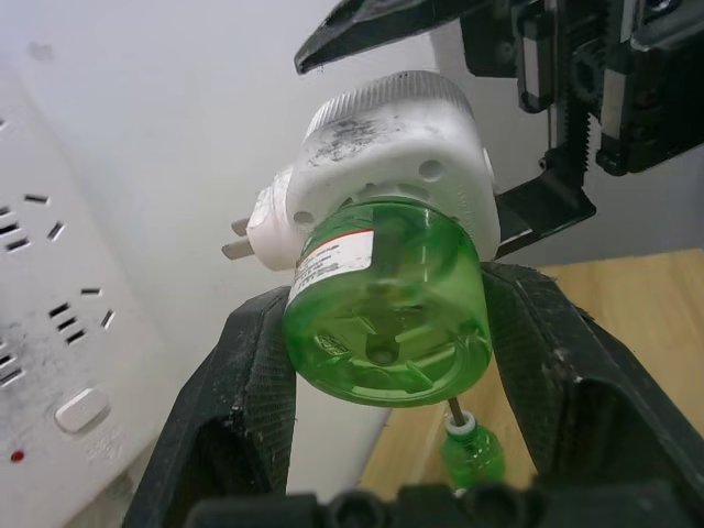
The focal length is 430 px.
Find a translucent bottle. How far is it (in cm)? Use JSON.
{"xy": [387, 327], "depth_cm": 8.4}
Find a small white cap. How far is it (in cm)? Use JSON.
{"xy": [455, 429], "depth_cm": 33.0}
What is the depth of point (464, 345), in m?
0.09
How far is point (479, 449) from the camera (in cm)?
32.4
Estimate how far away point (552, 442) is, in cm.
6.7
